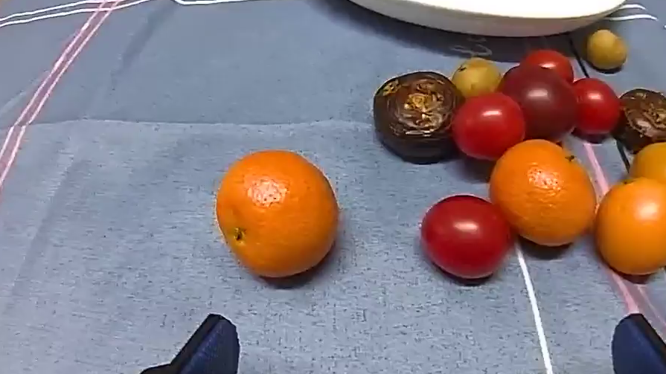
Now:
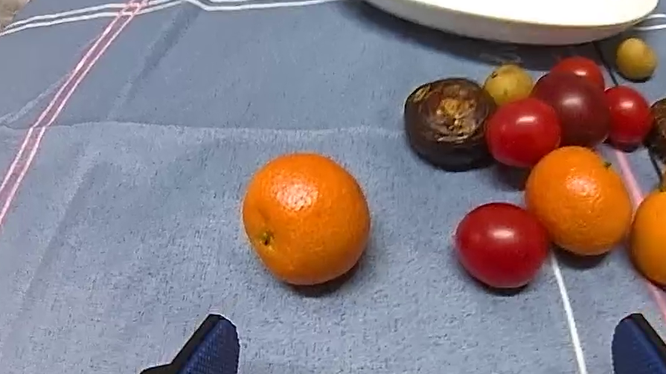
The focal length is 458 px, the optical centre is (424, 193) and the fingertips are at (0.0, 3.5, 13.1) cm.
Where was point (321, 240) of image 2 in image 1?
[290, 235]
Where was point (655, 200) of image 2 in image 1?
[619, 192]
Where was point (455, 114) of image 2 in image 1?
[422, 108]
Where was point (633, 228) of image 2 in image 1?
[597, 219]
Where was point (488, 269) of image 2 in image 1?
[453, 260]
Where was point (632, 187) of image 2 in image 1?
[598, 177]
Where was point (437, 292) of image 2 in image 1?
[404, 283]
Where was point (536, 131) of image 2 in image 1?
[501, 125]
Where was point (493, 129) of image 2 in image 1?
[459, 122]
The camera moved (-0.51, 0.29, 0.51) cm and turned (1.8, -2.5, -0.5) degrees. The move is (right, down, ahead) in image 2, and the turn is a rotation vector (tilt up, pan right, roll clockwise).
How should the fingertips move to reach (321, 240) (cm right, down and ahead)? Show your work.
In image 1: (290, 235)
Lens distortion: too large to triangulate
Estimated depth ≈ 14.0 cm
Right of the camera = (x - centre x) * depth / focal length = (321 - 424) * 14.0 / 458 = -3.1 cm
Down from the camera = (y - centre y) * depth / focal length = (240 - 193) * 14.0 / 458 = 1.4 cm
From the fingertips = (right, down, depth) - fingertips = (-3.1, 1.4, 14.0) - (0.0, 3.5, 13.1) = (-3.1, -2.1, 0.9) cm
Between the fingers? maybe
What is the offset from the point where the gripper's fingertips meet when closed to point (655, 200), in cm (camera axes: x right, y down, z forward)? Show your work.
In image 1: (619, 192)
Lens distortion: too large to triangulate
Estimated depth ≈ 16.2 cm
Right of the camera ≈ 9.0 cm
Down from the camera ≈ 0.3 cm
From the fingertips = (right, down, depth) - fingertips = (9.0, 0.3, 16.2) - (0.0, 3.5, 13.1) = (9.0, -3.2, 3.1) cm
Between the fingers? no
